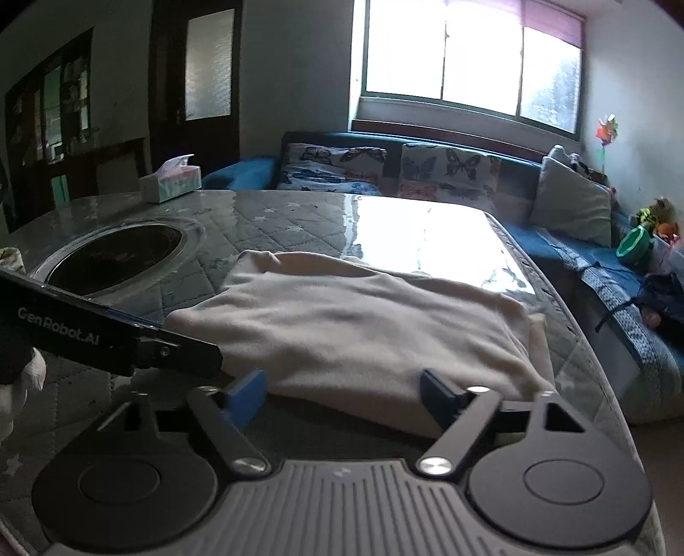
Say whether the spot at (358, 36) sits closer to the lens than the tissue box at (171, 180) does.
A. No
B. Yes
A.
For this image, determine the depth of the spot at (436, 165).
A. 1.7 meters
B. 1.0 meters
A.
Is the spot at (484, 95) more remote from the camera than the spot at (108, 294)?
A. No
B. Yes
B.
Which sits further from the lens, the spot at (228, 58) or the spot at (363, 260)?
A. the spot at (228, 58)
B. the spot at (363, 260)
A.
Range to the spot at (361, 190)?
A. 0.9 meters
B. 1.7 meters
B.
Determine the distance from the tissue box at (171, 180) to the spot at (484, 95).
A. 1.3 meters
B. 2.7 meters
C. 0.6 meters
B.
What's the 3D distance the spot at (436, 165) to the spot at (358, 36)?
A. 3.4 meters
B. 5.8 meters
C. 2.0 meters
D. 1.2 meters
D.
